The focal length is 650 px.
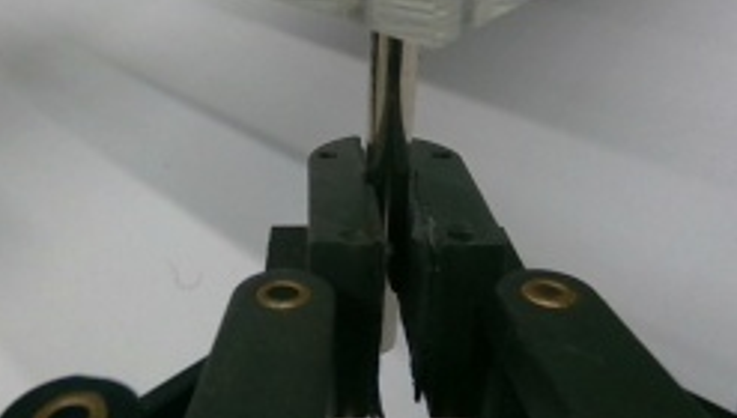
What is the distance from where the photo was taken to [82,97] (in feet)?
0.92

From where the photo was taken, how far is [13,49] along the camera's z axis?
1.044 ft

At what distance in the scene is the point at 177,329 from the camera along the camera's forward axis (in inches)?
7.68

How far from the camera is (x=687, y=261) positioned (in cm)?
17.7

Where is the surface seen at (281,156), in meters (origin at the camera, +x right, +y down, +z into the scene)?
(-0.031, -0.019, 0.230)

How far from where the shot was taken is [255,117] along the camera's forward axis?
246mm

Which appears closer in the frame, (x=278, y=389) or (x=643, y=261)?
(x=278, y=389)

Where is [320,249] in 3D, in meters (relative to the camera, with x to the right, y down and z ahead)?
(-0.006, 0.005, 0.078)

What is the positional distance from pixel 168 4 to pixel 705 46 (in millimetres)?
238

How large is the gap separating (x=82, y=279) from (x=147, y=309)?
31 mm

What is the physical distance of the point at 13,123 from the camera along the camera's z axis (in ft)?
0.91

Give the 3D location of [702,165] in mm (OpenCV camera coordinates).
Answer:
(96, -13, 193)

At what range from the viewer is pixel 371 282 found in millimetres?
79

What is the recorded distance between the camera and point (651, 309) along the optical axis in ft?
0.56

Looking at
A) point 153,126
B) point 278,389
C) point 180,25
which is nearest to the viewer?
point 278,389

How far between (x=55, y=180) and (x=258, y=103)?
0.283 feet

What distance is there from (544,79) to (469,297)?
164 mm

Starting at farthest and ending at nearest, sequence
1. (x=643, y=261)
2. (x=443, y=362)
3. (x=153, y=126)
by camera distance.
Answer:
(x=153, y=126) > (x=643, y=261) > (x=443, y=362)

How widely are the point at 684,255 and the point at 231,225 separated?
0.14m

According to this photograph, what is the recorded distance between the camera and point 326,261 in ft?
0.26

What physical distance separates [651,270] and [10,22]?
0.34 meters

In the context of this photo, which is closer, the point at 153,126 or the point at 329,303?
the point at 329,303

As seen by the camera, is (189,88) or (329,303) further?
(189,88)
